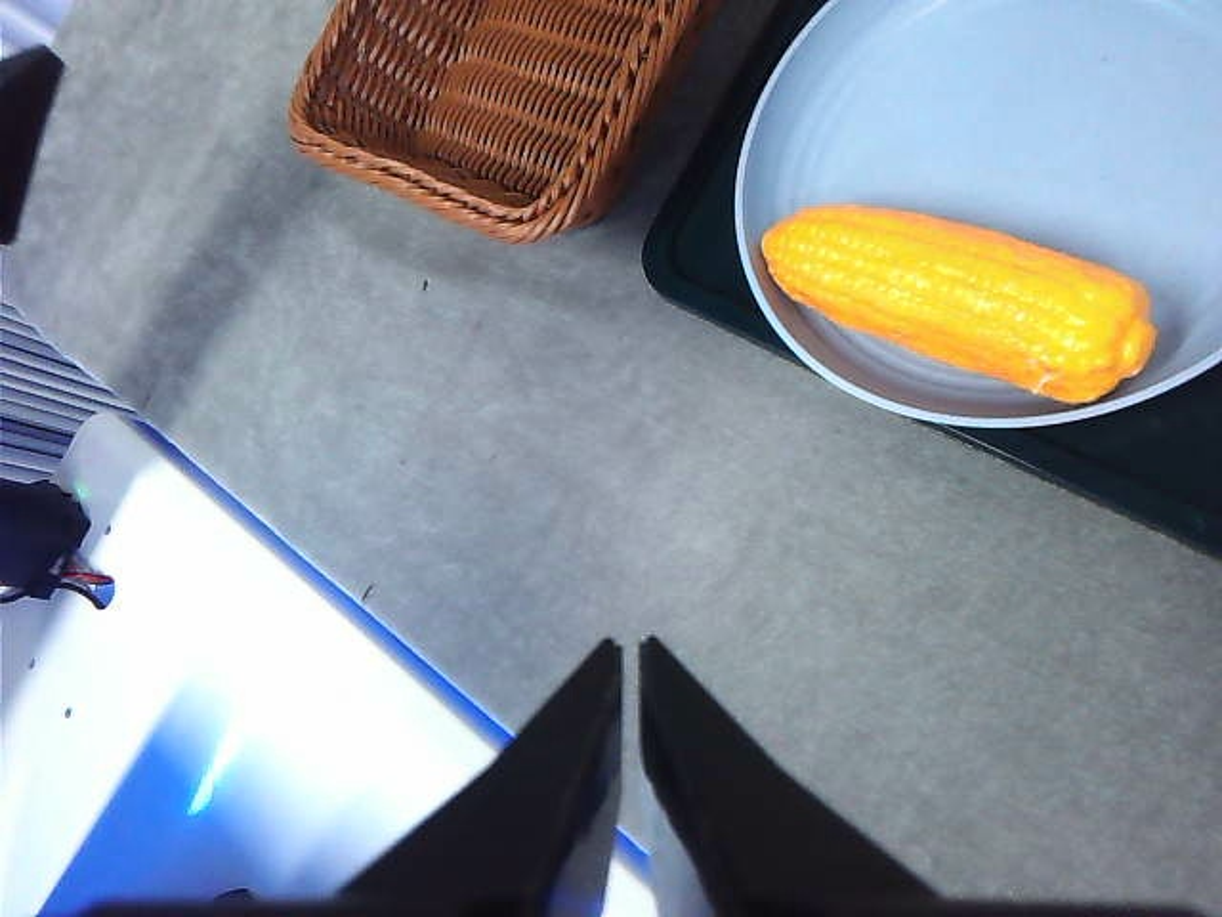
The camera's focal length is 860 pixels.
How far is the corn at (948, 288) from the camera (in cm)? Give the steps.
Real size: about 13.3 cm
Edge pixels: (770, 229), (1149, 356)
Size in pixels = sqrt((1149 - 770)^2 + (356 - 229)^2) = 400 px
Distance from the camera = focal length * real size / size in pixels = 860 * 13.3 / 400 = 28.6 cm
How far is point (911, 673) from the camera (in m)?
0.300
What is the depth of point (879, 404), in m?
0.301
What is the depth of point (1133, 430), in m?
0.284
